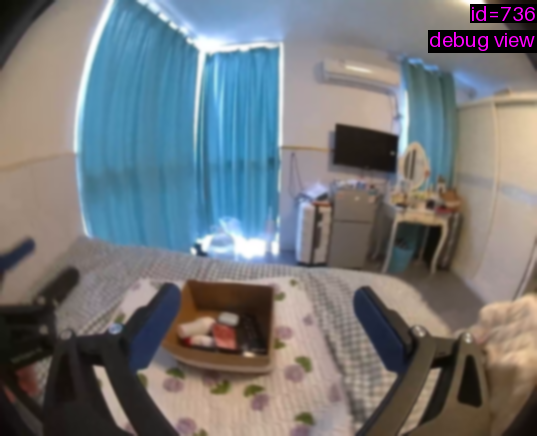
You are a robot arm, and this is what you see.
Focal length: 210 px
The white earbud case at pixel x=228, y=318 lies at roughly four hundred sixty millimetres from the camera.
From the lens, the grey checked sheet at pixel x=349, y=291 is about five hundred fifty-three millimetres away.
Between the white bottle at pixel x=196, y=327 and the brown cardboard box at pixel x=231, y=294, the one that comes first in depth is the white bottle.
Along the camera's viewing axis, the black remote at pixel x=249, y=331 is four hundred eighteen millimetres out.
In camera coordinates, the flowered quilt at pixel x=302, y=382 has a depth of three hundred nineteen millimetres.
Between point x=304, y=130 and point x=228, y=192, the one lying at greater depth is point x=228, y=192.
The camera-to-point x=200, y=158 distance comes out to two thousand one hundred forty millimetres.
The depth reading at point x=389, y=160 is one thousand eight hundred thirty-one millimetres.
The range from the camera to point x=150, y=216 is one thousand four hundred twenty-two millimetres.
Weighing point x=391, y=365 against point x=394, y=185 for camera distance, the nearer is point x=391, y=365.
